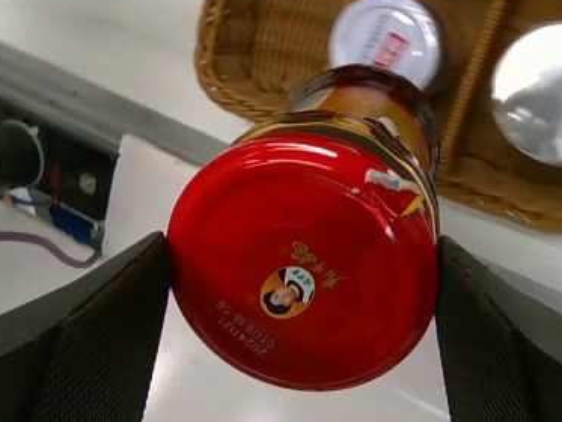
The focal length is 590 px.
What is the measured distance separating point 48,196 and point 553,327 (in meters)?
0.58

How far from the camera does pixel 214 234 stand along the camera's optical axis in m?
0.14

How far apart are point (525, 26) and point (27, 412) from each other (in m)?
0.37

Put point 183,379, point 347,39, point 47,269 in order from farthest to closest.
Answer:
1. point 47,269
2. point 183,379
3. point 347,39

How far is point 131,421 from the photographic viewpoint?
12.2 cm

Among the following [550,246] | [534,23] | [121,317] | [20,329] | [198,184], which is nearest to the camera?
[20,329]

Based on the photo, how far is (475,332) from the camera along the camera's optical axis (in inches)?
3.92

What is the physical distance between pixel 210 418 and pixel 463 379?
50.8cm

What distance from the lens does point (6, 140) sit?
0.54m

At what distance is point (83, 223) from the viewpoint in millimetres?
590

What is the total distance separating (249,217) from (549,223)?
26.3 cm

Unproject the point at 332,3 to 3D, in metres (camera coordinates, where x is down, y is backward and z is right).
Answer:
(-0.150, -0.419, 0.037)

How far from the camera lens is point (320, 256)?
133 mm

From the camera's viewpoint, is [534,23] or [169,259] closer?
[169,259]

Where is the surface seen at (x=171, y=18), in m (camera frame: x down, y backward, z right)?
(-0.160, -0.490, -0.091)

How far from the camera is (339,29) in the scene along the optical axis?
0.32m

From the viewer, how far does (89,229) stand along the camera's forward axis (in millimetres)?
588

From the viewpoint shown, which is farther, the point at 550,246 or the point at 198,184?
the point at 550,246

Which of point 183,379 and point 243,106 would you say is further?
point 183,379

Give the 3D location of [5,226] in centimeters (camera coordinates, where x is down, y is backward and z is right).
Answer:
(1.6, -64.6, -29.0)

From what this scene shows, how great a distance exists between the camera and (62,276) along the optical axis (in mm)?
621

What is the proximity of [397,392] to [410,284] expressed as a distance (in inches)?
14.89

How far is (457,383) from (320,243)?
0.04m
